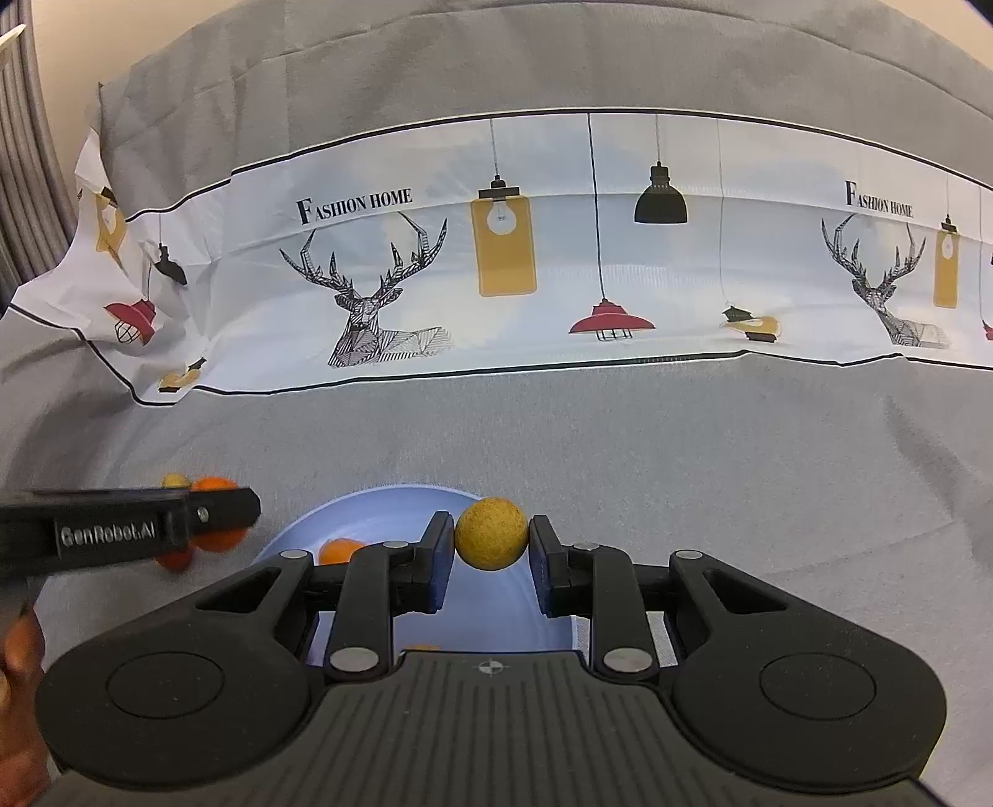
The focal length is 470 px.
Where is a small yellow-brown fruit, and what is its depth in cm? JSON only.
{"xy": [491, 531], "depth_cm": 13.6}
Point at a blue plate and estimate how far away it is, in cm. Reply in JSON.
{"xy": [491, 612], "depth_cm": 24.0}
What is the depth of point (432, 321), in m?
0.465
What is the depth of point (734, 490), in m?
0.278
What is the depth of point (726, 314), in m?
0.424
